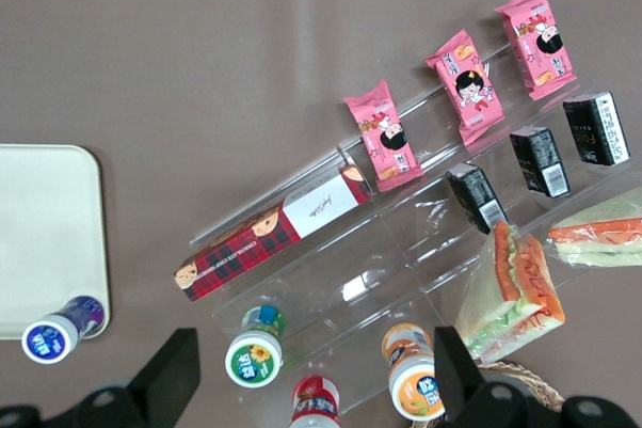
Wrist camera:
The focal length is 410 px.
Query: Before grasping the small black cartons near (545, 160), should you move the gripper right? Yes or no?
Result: Yes
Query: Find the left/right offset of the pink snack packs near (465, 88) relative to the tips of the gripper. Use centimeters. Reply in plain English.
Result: Centering the tool tip on the pink snack packs near (465, 88) calls for a sideways translation of 14.7 centimeters to the right.
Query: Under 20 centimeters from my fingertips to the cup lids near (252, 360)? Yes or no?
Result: No
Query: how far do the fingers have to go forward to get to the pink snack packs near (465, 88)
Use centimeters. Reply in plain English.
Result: Ignoring sideways offset, the pink snack packs near (465, 88) are ahead of the fingertips along the gripper's axis by 34.4 centimeters.
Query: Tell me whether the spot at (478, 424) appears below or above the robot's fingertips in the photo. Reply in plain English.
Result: In the photo, the spot at (478, 424) is below the robot's fingertips.
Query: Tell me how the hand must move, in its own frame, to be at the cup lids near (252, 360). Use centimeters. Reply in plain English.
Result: The TCP reaches the cup lids near (252, 360) after a tool-frame translation of 8.5 centimeters to the left, 14.7 centimeters down and 23.6 centimeters forward.
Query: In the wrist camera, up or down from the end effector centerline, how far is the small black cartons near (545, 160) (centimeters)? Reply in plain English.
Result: In the end effector frame, the vertical misalignment between the approach axis and the small black cartons near (545, 160) is 5.0 centimeters up.
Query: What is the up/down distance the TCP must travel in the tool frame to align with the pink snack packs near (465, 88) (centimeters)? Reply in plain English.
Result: In the gripper's frame, the pink snack packs near (465, 88) sits relative to its pointing line, up or down, at 13.0 centimeters up.
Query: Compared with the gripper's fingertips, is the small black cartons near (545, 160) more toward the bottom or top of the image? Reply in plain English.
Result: The small black cartons near (545, 160) is closer to the top edge than the gripper's fingertips.
